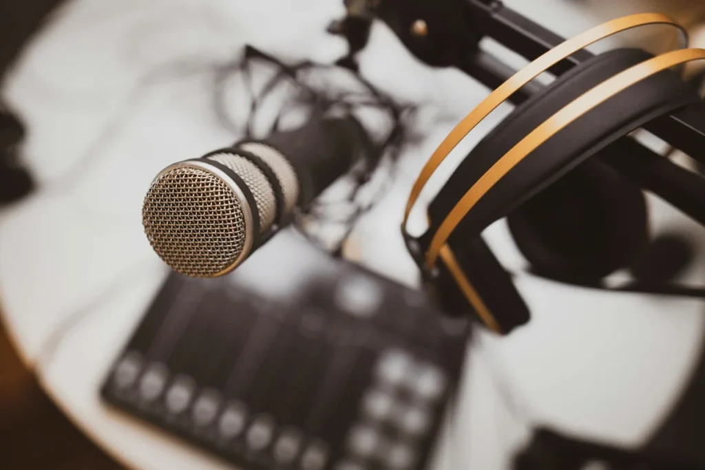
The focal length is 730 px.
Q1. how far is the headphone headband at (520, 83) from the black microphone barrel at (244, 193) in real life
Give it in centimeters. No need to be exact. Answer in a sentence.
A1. The real-world distance between the black microphone barrel at (244, 193) and the headphone headband at (520, 83) is approximately 14 centimeters.

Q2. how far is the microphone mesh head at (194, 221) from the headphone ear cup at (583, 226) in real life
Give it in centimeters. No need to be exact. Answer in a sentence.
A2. The real-world distance between the headphone ear cup at (583, 226) and the microphone mesh head at (194, 221) is approximately 25 centimeters.

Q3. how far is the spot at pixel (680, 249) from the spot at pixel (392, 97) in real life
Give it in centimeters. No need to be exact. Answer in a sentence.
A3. The real-world distance between the spot at pixel (392, 97) and the spot at pixel (680, 249) is approximately 24 centimeters.

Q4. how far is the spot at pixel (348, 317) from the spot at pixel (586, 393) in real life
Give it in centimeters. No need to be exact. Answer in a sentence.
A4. The real-world distance between the spot at pixel (586, 393) and the spot at pixel (348, 317) is approximately 18 centimeters.

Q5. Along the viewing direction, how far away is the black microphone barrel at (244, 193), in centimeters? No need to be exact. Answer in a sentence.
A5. Looking through the camera, the black microphone barrel at (244, 193) is about 33 centimeters away.

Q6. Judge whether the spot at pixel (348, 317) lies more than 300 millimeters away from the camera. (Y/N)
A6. Y

